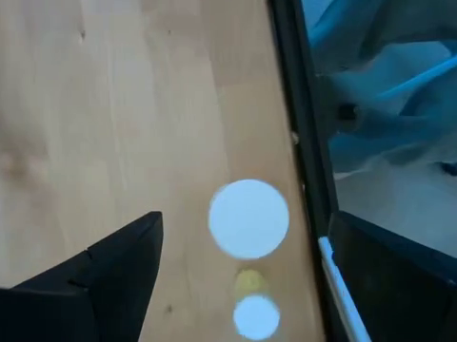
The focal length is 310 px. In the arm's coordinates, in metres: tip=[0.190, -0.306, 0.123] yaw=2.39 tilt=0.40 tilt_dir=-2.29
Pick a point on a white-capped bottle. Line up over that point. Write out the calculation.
White-capped bottle: at (248, 218)
Going straight down, the gripper lands at: (235, 214)
Offset right in the image ~ 0.007 m
Offset up in the image ~ -0.003 m
Image right, in the arm's axes = (cos(yaw), sin(yaw)) = (cos(2.39), sin(2.39)) = (-0.731, 0.683)
Image up, in the arm's axes = (-sin(yaw), cos(yaw)) = (-0.683, -0.731)
Move = offset right * image right + offset up * image up = 0.007 * (-0.731, 0.683) + (-0.003) * (-0.683, -0.731) = (-0.003, 0.007) m
New position = tip + move = (0.190, -0.306) + (-0.003, 0.007) = (0.187, -0.299) m
Distance to move = sqrt((-0.003)**2 + 0.007**2) = 0.008 m
Lined up before moving (within 0.02 m)? 0.008 < 0.02, so yes
